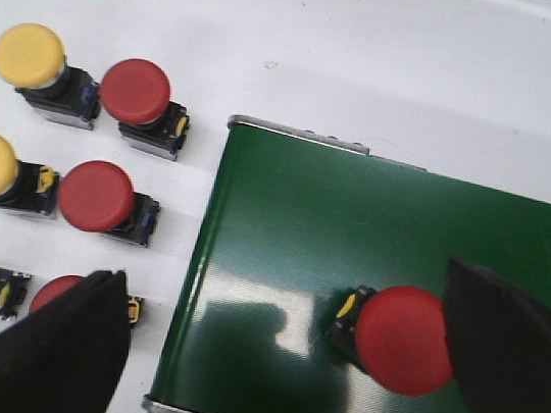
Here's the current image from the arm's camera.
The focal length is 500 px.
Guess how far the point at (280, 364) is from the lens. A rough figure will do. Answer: 250 millimetres
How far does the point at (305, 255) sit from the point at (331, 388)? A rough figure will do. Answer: 65 millimetres
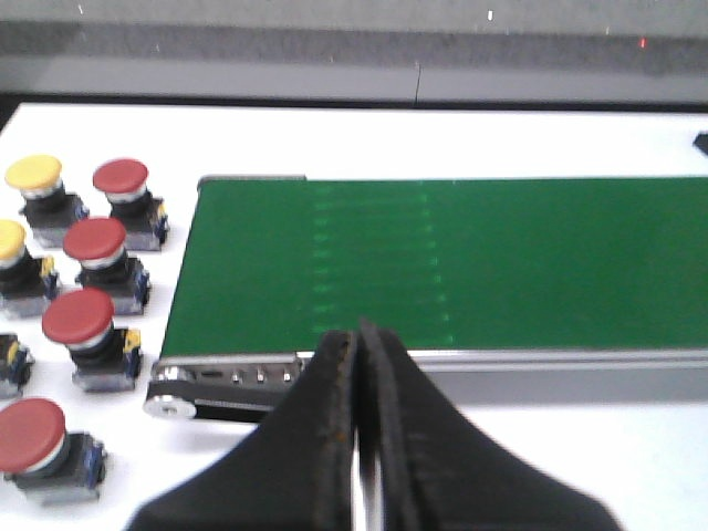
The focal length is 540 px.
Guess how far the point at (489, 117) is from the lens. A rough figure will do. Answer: 570 millimetres
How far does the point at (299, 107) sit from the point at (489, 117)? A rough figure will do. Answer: 201 millimetres
